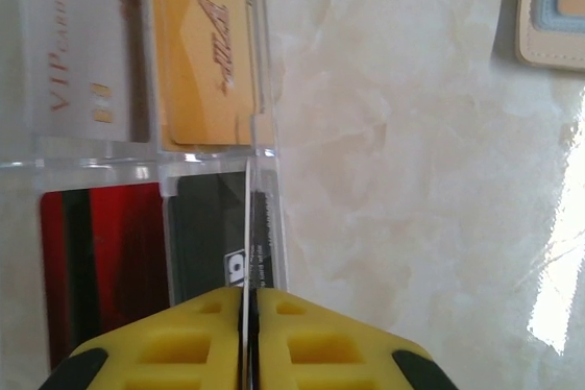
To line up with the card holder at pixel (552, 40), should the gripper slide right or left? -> right
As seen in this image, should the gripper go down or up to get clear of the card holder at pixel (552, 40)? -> down
